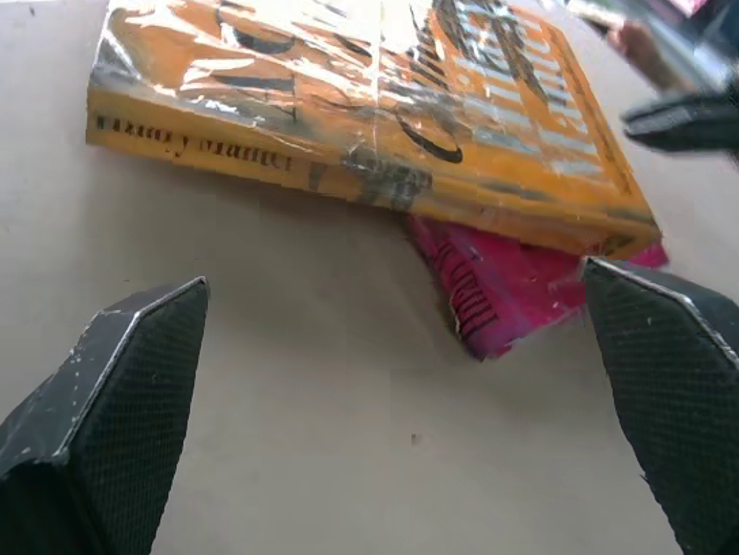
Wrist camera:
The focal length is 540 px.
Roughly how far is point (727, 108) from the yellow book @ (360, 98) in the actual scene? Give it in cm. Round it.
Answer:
~20cm
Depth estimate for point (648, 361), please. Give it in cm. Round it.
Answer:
~8cm
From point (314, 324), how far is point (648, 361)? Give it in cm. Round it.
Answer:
~10cm
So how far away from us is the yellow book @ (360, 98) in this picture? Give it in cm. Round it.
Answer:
~17cm
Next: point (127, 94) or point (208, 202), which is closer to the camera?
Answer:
point (127, 94)
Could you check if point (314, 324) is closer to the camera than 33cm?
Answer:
yes
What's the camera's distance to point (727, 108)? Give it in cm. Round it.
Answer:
~27cm
